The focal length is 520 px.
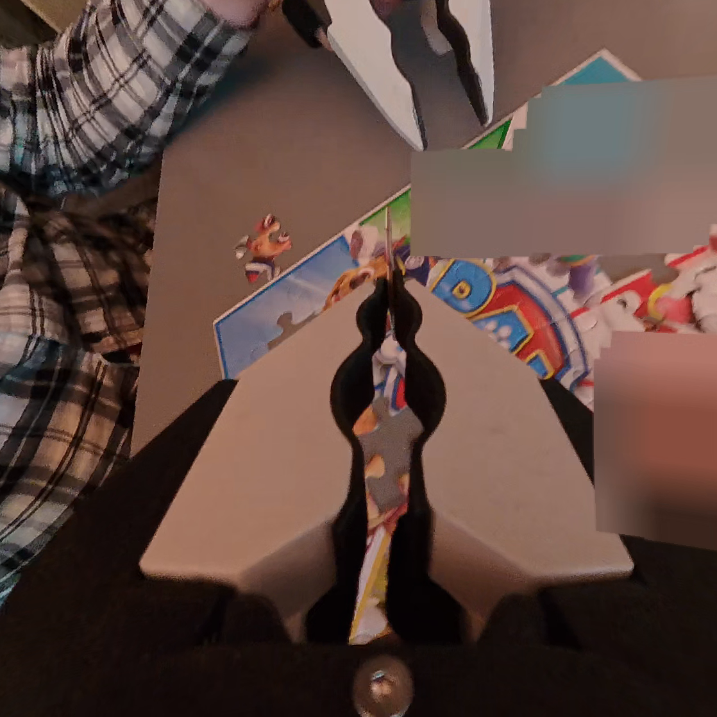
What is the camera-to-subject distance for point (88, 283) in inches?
16.93

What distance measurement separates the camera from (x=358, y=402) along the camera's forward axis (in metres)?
0.108

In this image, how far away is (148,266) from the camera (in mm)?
505

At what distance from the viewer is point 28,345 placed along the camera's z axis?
1.196 ft

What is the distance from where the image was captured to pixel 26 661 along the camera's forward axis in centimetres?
5.9

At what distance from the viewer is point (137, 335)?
439 mm

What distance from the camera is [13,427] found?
37.1cm

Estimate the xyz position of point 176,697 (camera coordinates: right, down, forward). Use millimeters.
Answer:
(-17, 31, 52)

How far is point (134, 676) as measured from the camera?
53mm

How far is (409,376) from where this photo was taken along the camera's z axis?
0.106 metres
